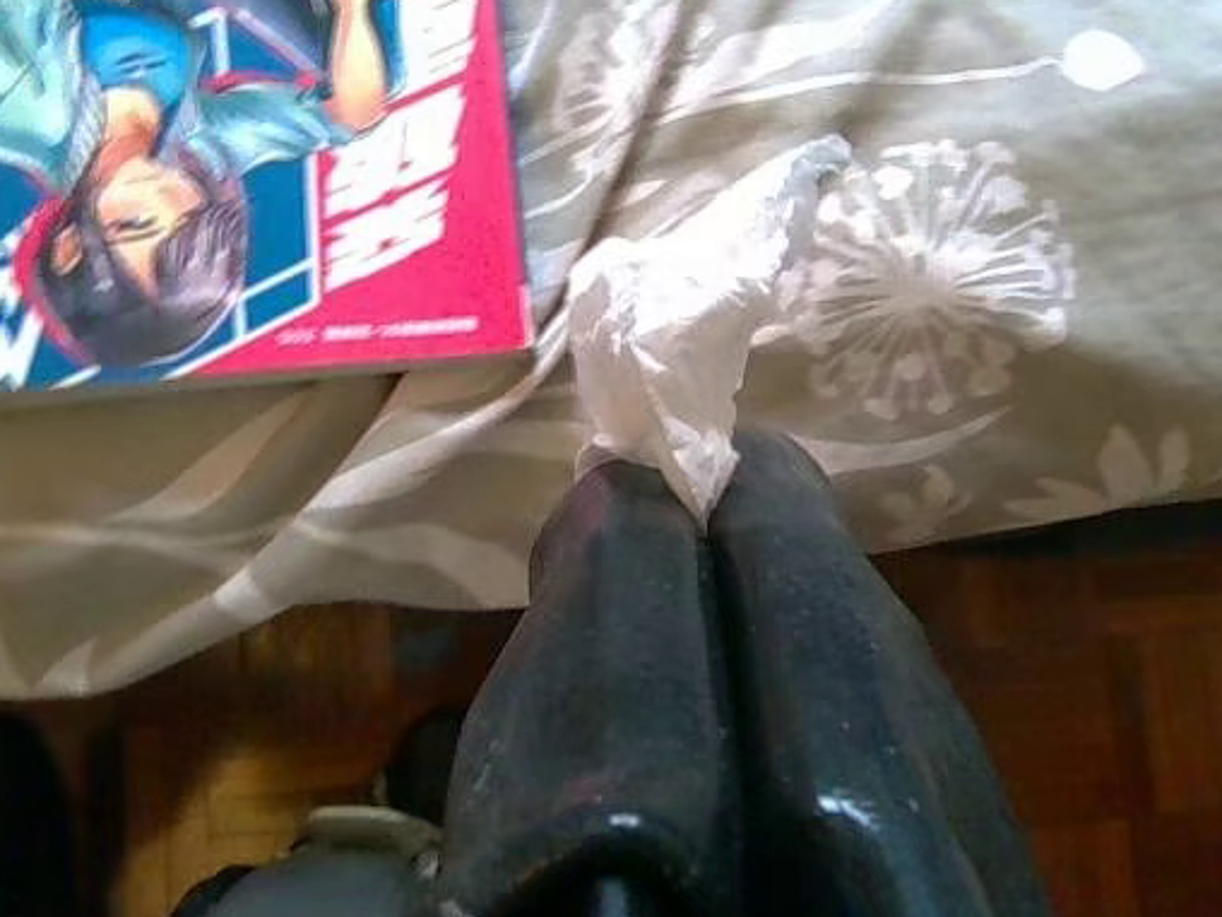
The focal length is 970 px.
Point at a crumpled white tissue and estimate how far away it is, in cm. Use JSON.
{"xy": [677, 338], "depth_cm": 8.6}
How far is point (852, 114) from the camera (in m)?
0.264
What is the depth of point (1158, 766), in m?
0.788
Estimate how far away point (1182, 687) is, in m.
0.792
